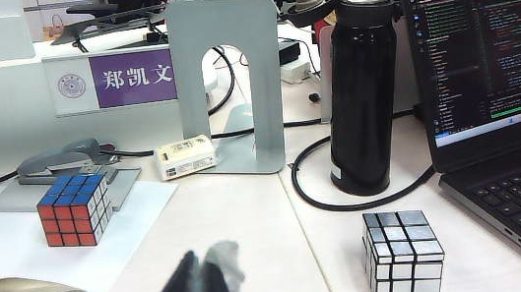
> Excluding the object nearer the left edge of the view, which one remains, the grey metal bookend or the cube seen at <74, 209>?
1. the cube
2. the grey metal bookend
2
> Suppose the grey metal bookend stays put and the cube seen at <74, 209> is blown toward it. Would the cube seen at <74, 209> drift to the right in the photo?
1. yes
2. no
1
